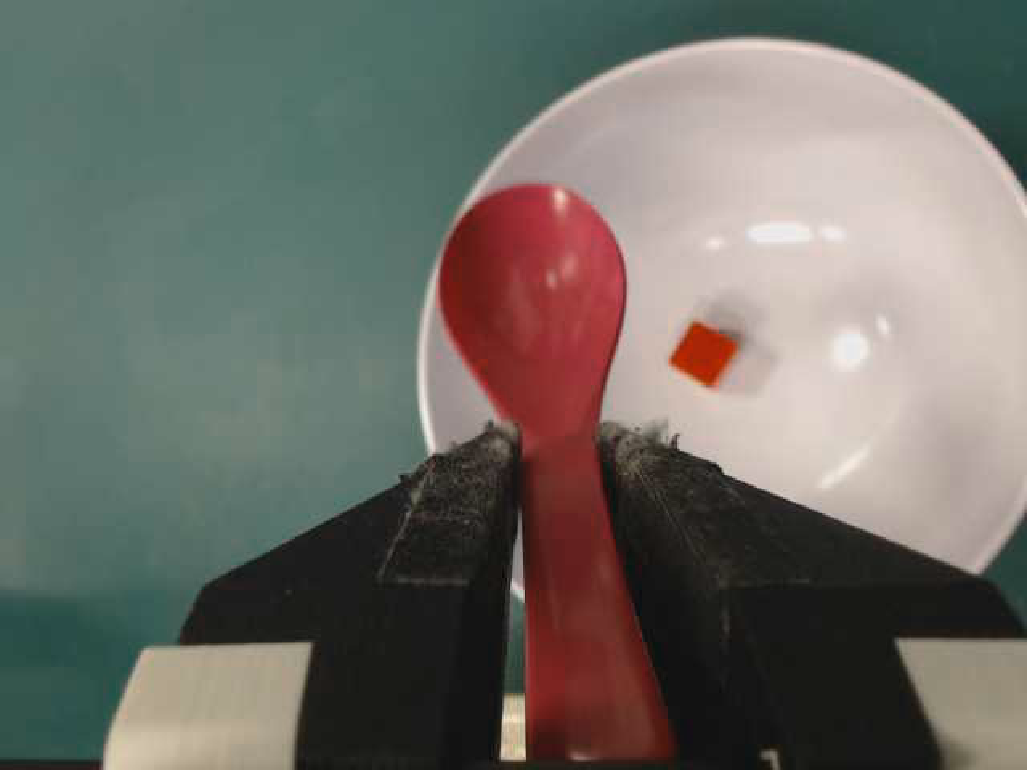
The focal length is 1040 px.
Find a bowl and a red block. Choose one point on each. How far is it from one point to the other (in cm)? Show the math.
Bowl: at (901, 194), depth ≈ 25.6 cm
Red block: at (703, 352), depth ≈ 27.3 cm
Gap in the image plane ≈ 5.9 cm
Depth gap = 27.3 - 25.6 = 1.7 cm
Straight-line distance = √(gap in the image plane² + depth gap²) = √(5.9² + 1.7²) = 6.1 cm
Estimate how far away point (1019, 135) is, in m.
0.273
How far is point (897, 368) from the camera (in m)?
0.265
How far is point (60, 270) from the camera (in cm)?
39.1
